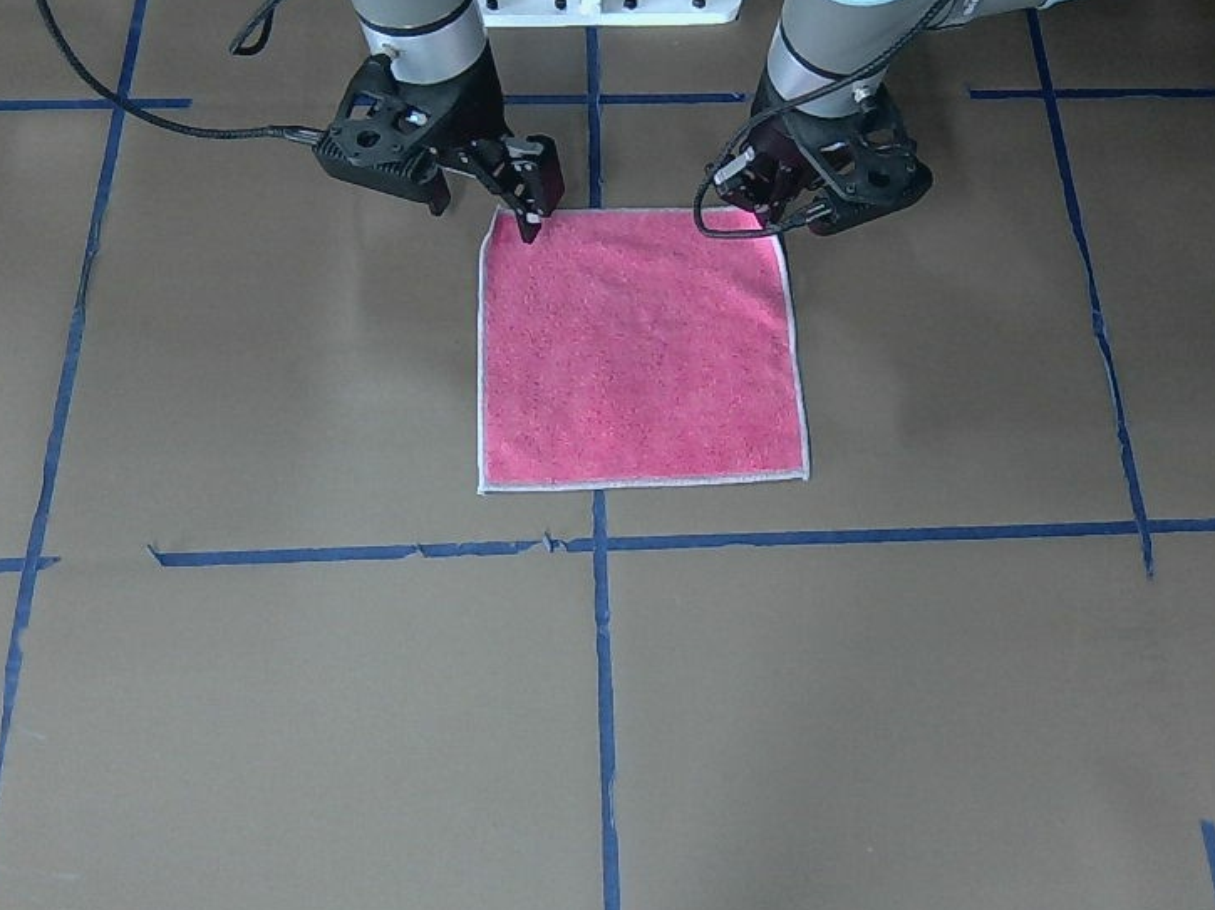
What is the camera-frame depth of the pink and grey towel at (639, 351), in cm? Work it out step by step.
Actual size ≈ 24.9 cm
Edges: (478, 351), (800, 351)
Size in the image = 800 − 478 = 322 px
Focal length ≈ 1160 px
Depth = focal length × actual size ÷ size in the image = 1160 × 24.9 ÷ 322 = 89.7 cm
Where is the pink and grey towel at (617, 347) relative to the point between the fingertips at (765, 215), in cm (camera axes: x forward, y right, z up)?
-3.4, -11.7, -10.8
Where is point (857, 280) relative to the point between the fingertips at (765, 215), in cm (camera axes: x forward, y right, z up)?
0.2, 7.4, -5.2
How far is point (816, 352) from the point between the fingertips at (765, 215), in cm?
12.0
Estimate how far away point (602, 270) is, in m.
0.925
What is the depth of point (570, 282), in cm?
92.5
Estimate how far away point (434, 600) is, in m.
0.813
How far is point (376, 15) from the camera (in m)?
0.696
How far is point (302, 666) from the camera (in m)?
0.788
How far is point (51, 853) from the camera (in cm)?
73.8
